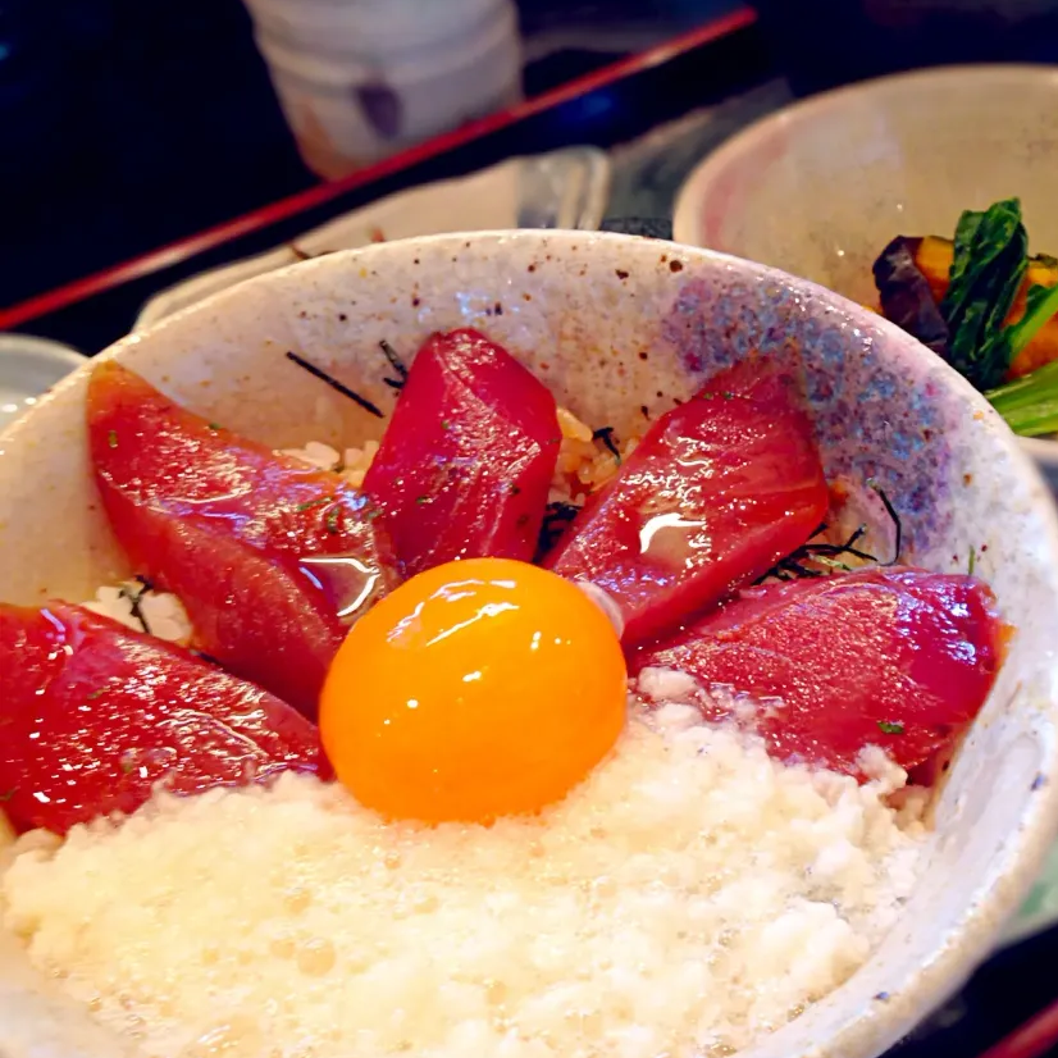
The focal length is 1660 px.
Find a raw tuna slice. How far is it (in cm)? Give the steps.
Location: (849, 662)
Edges: (632, 662), (998, 660)
Size in pixels = √((998 − 632)² + (662 − 660)²) = 366 px
Physical size ≈ 4.9 cm
Depth = focal length × physical size / size in pixels = 1660 × 4.9 / 366 = 22.2 cm
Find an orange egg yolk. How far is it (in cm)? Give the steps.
Location: (474, 694)
Edges: (325, 746), (618, 643)
Size in pixels = √((618 − 325)² + (746 − 643)²) = 311 px
Physical size ≈ 4.0 cm
Depth = focal length × physical size / size in pixels = 1660 × 4.0 / 311 = 21.4 cm
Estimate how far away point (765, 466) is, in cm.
24.1
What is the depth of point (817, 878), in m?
0.204
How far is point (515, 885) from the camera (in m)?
0.204
